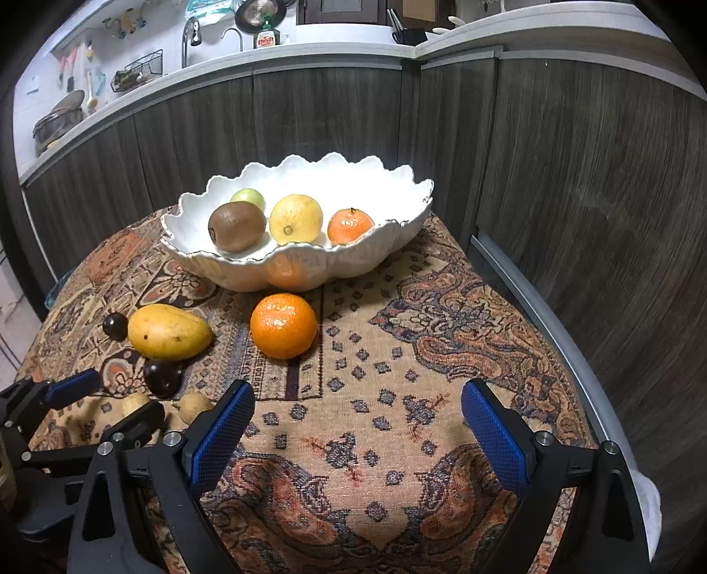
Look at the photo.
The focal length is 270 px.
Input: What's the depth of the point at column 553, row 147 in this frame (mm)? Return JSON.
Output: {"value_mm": 220}
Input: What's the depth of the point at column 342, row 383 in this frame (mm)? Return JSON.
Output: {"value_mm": 163}
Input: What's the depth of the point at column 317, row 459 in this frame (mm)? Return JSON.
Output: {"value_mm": 126}
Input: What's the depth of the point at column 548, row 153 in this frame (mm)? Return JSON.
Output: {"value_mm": 231}
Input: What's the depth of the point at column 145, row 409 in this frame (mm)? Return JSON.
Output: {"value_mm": 112}
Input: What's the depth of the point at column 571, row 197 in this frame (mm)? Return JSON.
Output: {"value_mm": 216}
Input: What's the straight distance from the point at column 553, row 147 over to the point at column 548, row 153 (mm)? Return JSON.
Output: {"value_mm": 12}
